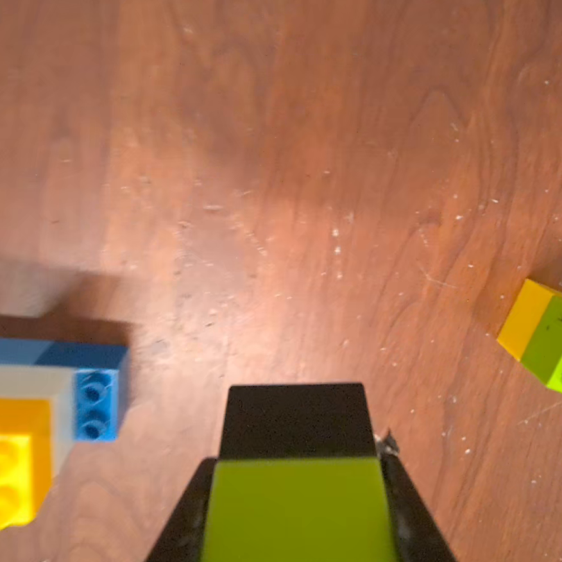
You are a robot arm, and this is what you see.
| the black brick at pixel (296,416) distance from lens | 9 centimeters. |
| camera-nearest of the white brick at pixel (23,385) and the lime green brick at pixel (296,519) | The lime green brick. |
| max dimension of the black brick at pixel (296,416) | 3 centimeters. |
